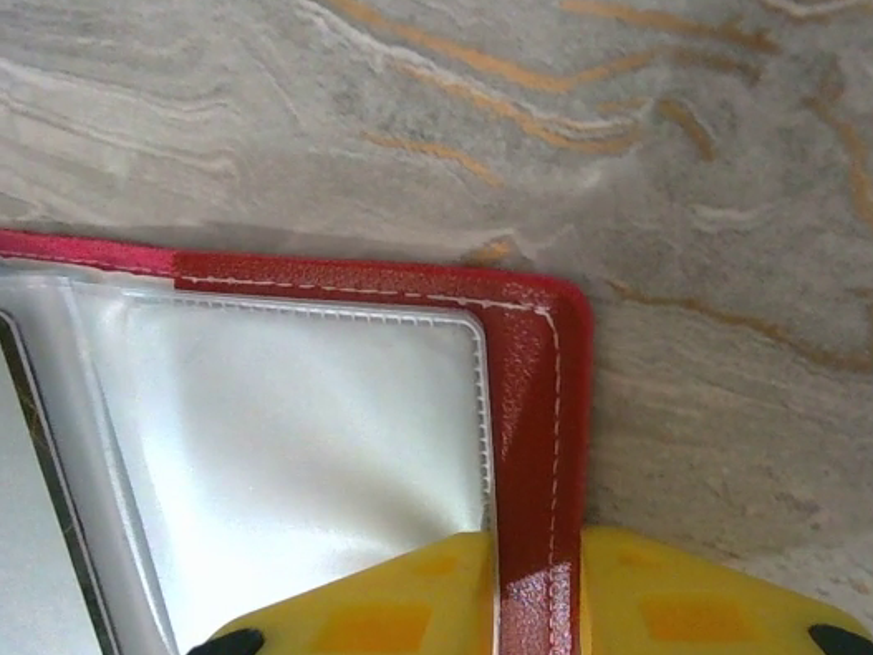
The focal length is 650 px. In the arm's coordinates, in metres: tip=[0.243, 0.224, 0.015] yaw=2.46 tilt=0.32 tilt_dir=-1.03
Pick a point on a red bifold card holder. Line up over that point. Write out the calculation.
Red bifold card holder: pixel (237, 430)
Where the gripper would land: (536, 559)
Error right in the image ≈ -0.045 m
Error up in the image ≈ 0.017 m
Image right, in the arm's axes = (cos(yaw), sin(yaw)) = (cos(2.46), sin(2.46)) = (-0.777, 0.630)
Image up, in the arm's axes = (-sin(yaw), cos(yaw)) = (-0.630, -0.777)
Move = error right × image right + error up × image up = -0.045 × (-0.777, 0.630) + 0.017 × (-0.630, -0.777) = (0.024, -0.042) m
New position = tip + move = (0.243, 0.224) + (0.024, -0.042) = (0.267, 0.182) m
Length of the move = √(0.024² + (-0.042)²) = 0.048 m
Lined up already (within 0.02 m)? 0.048 ≥ 0.02, so no
